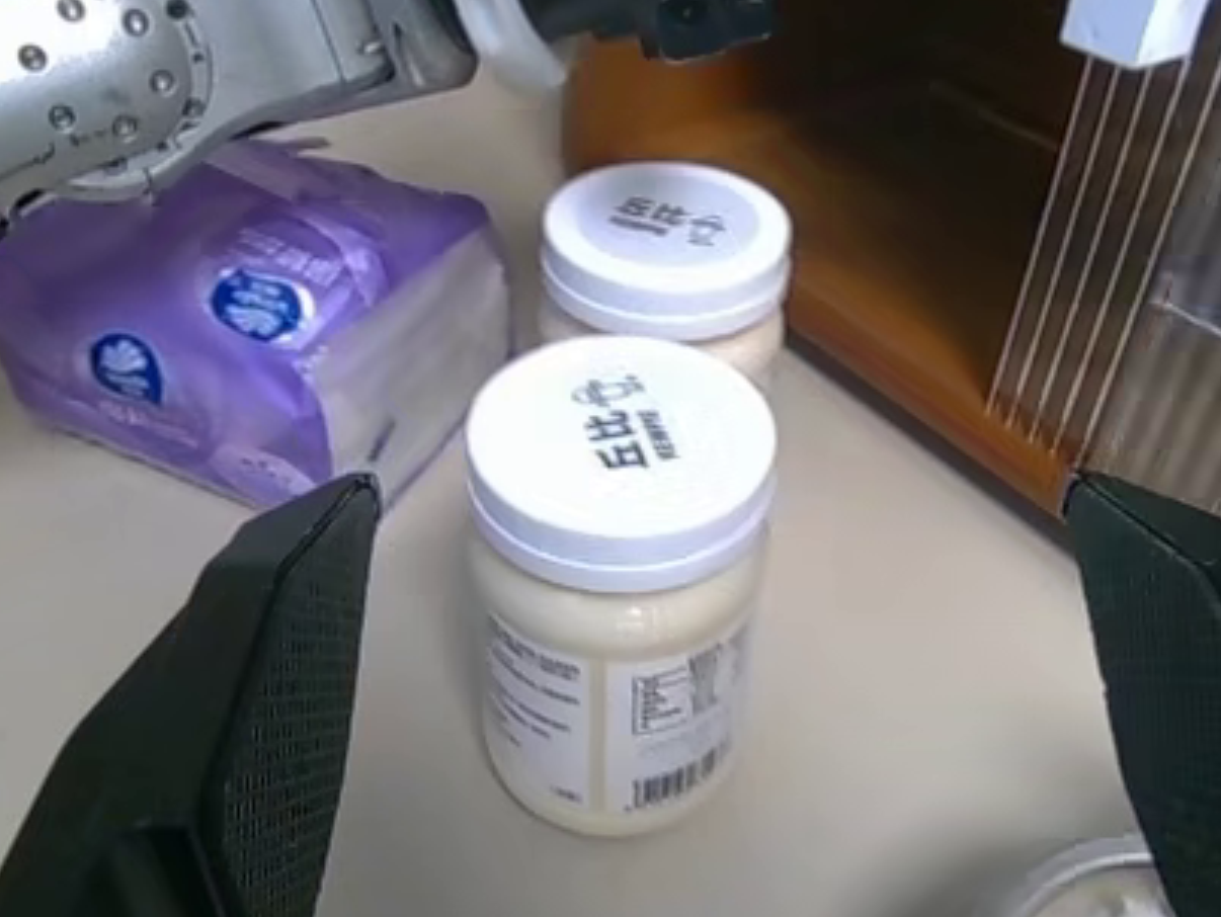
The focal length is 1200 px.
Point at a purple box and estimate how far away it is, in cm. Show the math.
Pixel: (247, 314)
Edge pixels: (189, 476), (283, 149)
Span in the image = sqrt((283 - 189)**2 + (476 - 149)**2) = 340 px
Actual span ~ 9.2 cm
Depth = focal length * actual span / span in the image = 1200 * 9.2 / 340 = 32.5 cm
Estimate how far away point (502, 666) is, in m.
0.234
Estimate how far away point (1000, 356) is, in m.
0.325
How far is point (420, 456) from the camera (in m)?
0.345
